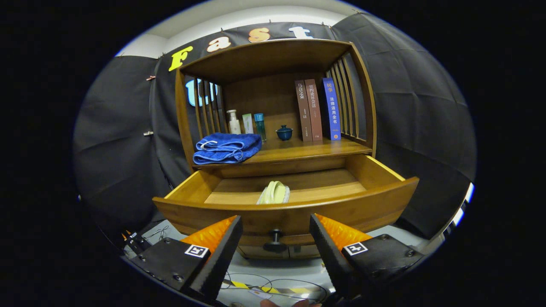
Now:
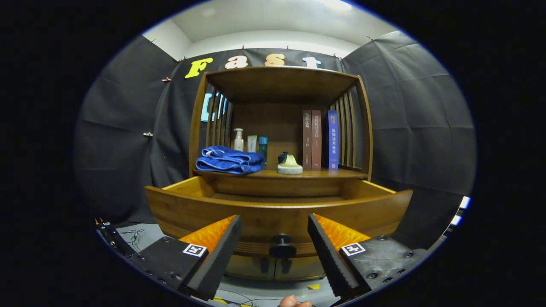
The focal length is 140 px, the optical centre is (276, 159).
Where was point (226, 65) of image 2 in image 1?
[208, 49]
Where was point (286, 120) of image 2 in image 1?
[279, 91]
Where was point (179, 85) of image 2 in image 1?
[165, 78]
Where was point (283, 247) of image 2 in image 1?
[275, 245]
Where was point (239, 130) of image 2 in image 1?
[232, 112]
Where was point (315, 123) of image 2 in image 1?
[310, 93]
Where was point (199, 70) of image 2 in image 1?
[182, 60]
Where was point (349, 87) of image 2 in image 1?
[342, 53]
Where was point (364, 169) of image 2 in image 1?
[368, 142]
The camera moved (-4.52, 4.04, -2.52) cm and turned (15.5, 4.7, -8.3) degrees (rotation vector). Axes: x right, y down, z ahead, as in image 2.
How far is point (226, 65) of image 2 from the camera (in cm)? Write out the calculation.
Match in image 1: (208, 49)
Lens distortion: too large to triangulate
Depth ≈ 98.2 cm
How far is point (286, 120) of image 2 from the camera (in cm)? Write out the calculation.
Match in image 1: (279, 91)
Lens distortion: too large to triangulate
Depth ≈ 71.2 cm
